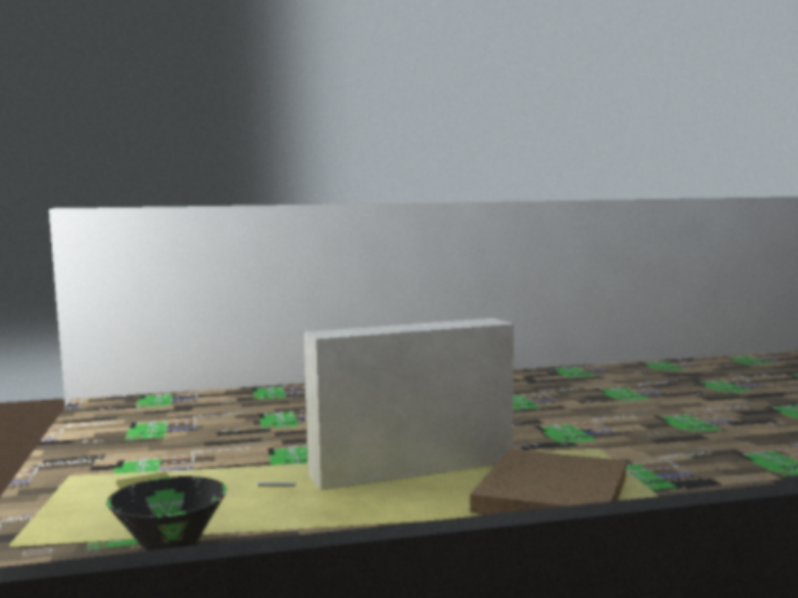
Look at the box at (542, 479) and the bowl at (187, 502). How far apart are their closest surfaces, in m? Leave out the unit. 0.256
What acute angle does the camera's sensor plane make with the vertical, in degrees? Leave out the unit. 6
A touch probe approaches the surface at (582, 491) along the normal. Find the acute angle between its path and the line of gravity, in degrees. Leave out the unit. 0
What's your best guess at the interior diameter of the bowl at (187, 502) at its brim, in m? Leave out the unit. 0.107
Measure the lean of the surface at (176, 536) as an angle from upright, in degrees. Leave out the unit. 32
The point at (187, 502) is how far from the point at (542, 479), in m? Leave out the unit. 0.389
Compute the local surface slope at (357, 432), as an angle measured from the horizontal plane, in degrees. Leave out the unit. 90
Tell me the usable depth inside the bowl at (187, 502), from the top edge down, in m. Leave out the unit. 0.052
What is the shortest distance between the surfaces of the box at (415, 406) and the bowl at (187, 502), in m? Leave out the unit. 0.147
